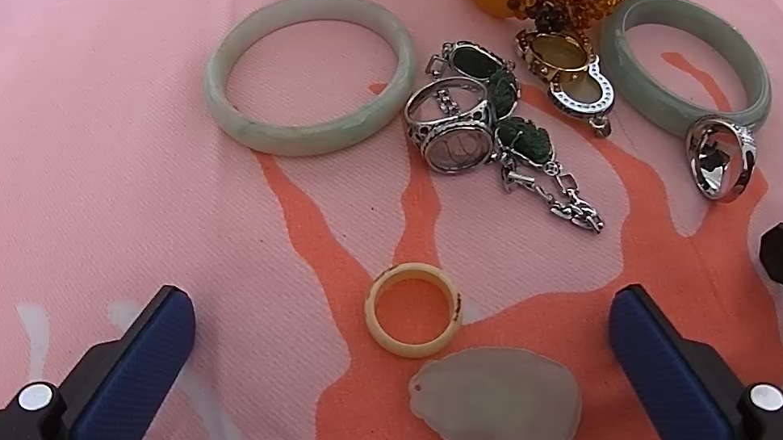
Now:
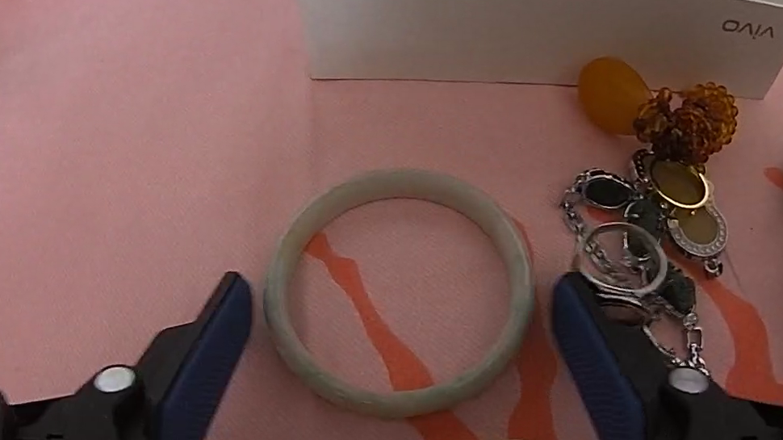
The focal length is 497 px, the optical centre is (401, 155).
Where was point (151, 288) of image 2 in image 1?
[88, 164]
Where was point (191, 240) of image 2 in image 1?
[125, 122]
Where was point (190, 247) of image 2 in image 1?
[123, 127]
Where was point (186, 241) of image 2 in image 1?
[121, 123]
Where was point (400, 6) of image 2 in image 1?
out of view
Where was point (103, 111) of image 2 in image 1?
[57, 35]
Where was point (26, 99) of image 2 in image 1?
out of view
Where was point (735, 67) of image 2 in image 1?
out of view
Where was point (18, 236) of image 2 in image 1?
out of view
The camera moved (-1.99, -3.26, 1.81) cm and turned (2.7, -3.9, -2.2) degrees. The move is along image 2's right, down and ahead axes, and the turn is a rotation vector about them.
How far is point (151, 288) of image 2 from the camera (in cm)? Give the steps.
Match in image 1: (88, 164)
Lens distortion: too large to triangulate
Depth ~ 12.7 cm
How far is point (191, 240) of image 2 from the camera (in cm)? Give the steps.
Match in image 1: (125, 122)
Lens distortion: too large to triangulate
Depth ~ 13.6 cm
